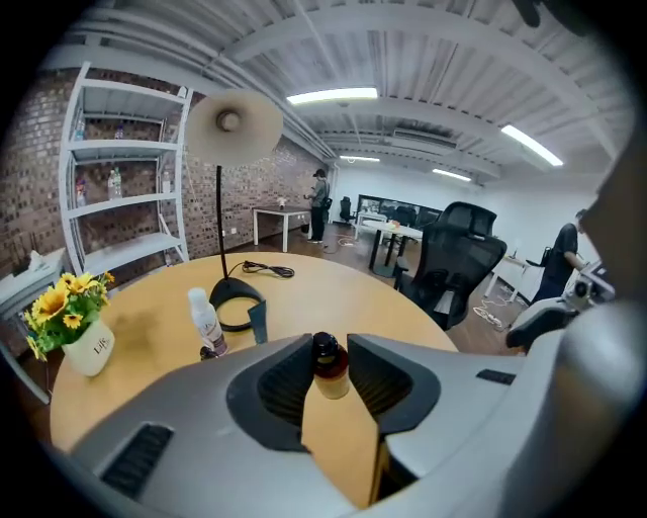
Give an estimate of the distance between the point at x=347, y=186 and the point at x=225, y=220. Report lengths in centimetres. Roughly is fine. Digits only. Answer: 427
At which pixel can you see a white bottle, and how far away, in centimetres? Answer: x=205, y=322, 19 cm
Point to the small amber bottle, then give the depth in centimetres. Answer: x=329, y=369, 10 cm
